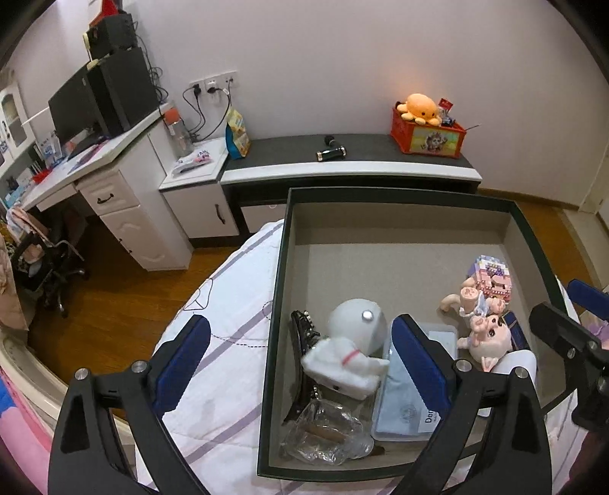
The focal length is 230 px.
From the camera's viewpoint, the farther of the spot at pixel column 238, row 237 and the spot at pixel column 448, row 251 is the spot at pixel column 238, row 237.
Relative to the camera, the spot at pixel column 382, row 328 sits at a depth of 14.6 centimeters.
In this image, the depth of the spot at pixel column 269, row 120 is roughly 102.3 centimeters.
